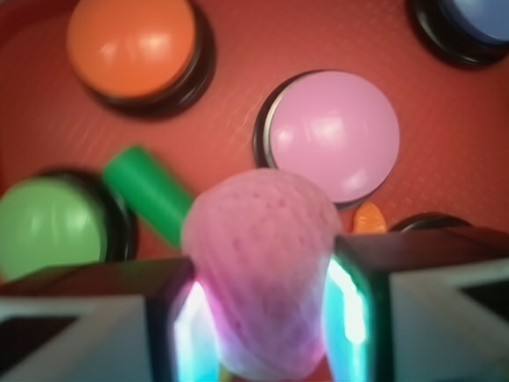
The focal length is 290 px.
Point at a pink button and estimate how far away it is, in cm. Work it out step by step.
Location: (332, 133)
Opposite edges: (276, 99), (393, 165)
Span in pixels = √((393 − 276)² + (165 − 99)²) = 134 px
Real span ≈ 7.4 cm
Distance from the camera = focal length × real span / span in pixels = 290 × 7.4 / 134 = 16.0 cm
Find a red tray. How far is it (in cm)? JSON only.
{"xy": [264, 30], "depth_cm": 18.7}
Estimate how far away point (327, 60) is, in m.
0.189
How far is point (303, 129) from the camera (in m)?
0.154
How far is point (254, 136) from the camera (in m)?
0.176
